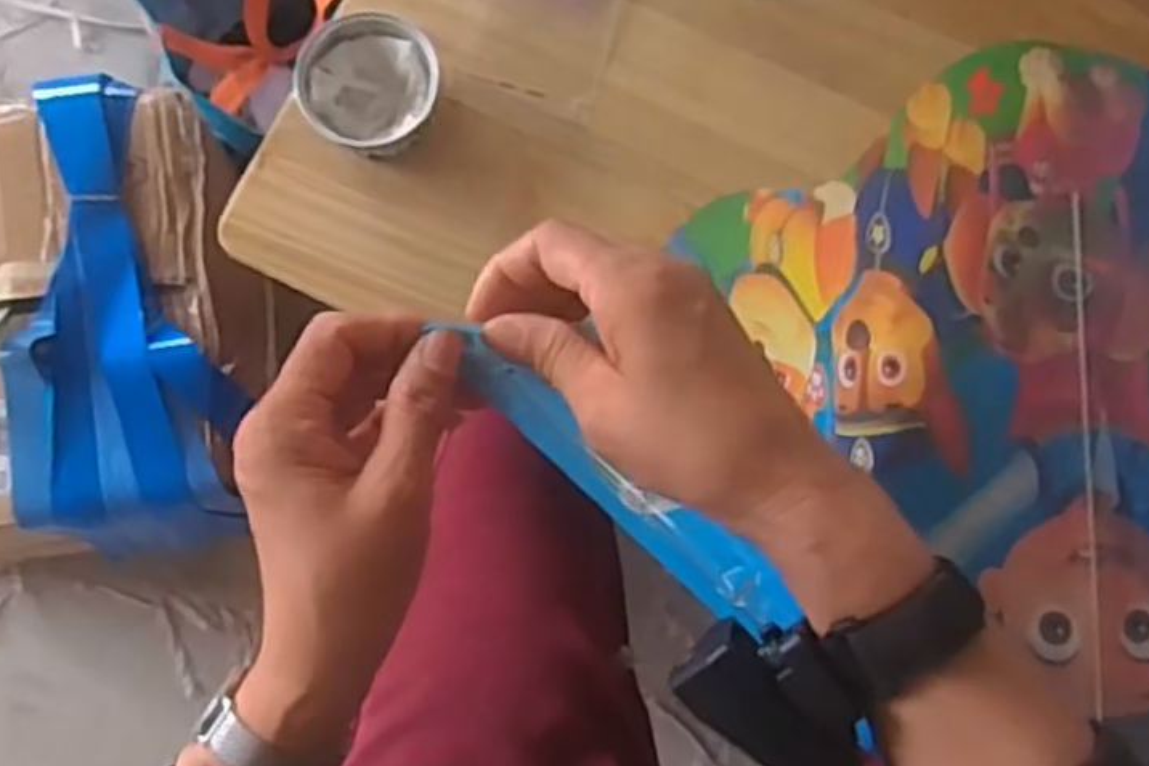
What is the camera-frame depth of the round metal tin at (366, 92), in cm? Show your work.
Edges: (292, 83), (440, 83)
Physical size across the line of sight ~ 8.9 cm
Apparent size = 440 - 292 = 148 px
Focal length ~ 1030 px
Distance from the camera = focal length * physical size / apparent size = 1030 * 8.9 / 148 = 61.9 cm
